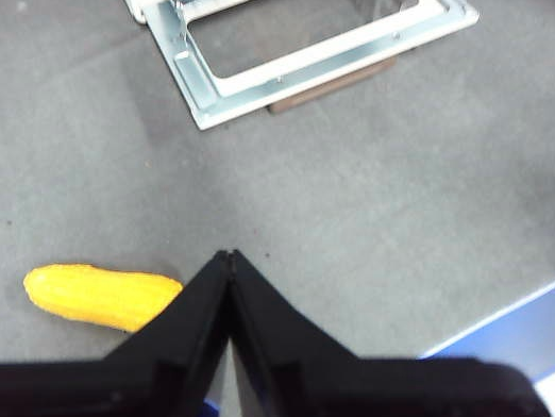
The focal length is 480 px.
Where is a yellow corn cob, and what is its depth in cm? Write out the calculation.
Location: (103, 297)
Edge pixels: (96, 325), (105, 268)
Apparent size = √((105 − 96)² + (325 − 268)²) = 58 px
Real size ≈ 4.3 cm
Depth = focal length × real size ÷ apparent size = 480 × 4.3 ÷ 58 = 35.6 cm
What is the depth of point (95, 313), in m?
0.37
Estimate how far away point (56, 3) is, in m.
0.56
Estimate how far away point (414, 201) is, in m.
0.43
